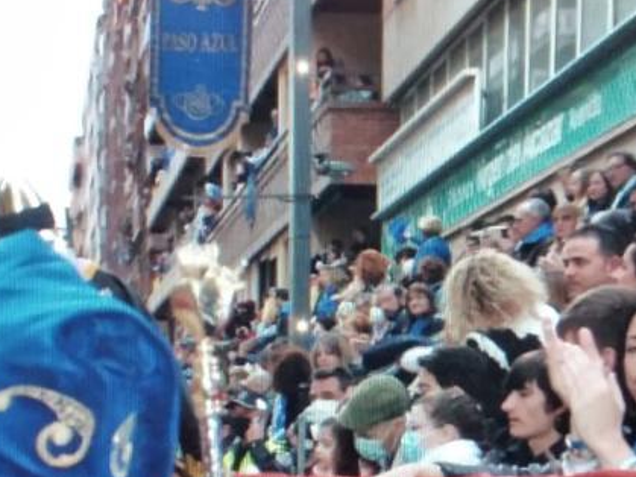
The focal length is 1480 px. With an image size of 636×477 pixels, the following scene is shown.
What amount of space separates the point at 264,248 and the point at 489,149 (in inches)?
571

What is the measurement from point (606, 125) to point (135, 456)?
40.4ft

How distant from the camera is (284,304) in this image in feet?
74.4

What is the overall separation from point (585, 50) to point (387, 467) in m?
8.53

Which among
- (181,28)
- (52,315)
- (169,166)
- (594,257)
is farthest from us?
(169,166)

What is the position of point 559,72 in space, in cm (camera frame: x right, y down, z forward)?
(243, -167, 1500)

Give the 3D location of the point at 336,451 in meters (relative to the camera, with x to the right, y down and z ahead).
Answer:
(0.09, 1.11, 7.61)

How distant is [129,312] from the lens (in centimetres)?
177

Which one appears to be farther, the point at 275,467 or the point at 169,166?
the point at 169,166

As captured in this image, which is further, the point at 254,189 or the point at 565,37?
the point at 254,189

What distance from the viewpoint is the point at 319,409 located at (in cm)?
935

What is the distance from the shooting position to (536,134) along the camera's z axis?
1570cm

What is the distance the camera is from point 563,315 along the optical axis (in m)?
5.20

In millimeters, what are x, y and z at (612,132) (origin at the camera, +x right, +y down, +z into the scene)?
(2667, -951, 13441)

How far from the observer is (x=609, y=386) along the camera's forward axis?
147 inches

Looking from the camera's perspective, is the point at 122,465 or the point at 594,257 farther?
the point at 594,257

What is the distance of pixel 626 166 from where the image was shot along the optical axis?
30.4ft

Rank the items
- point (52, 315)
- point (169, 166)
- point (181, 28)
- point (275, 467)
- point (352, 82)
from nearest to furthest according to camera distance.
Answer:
1. point (52, 315)
2. point (275, 467)
3. point (181, 28)
4. point (352, 82)
5. point (169, 166)

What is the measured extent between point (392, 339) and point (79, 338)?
7.55 metres

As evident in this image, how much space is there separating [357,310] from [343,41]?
14507 mm

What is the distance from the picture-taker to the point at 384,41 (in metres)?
23.8

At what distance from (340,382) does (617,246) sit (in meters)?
3.28

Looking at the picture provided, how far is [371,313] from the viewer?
12488 mm
